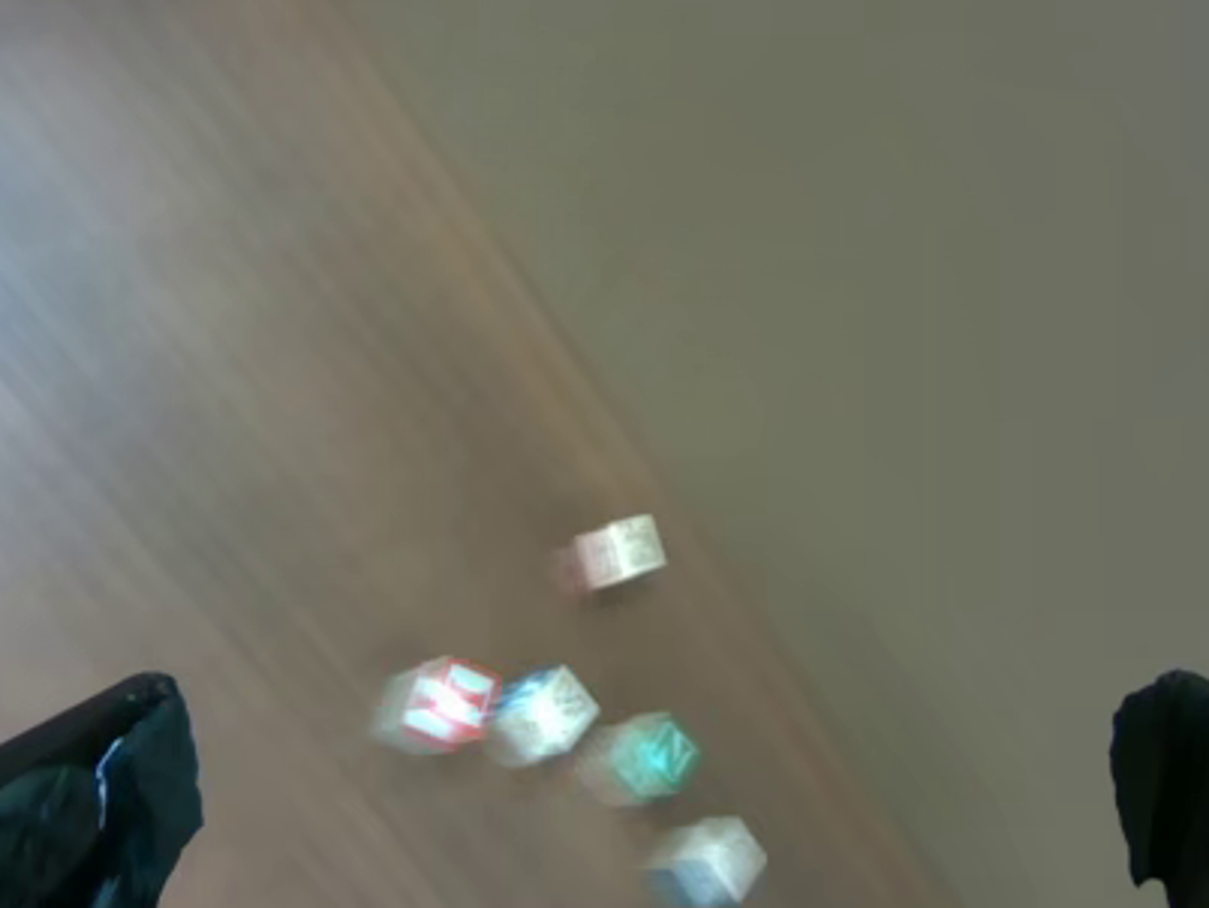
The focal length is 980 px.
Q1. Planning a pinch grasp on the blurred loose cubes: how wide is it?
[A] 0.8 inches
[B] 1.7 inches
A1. [B] 1.7 inches

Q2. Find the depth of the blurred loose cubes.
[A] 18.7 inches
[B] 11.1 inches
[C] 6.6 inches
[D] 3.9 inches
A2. [A] 18.7 inches

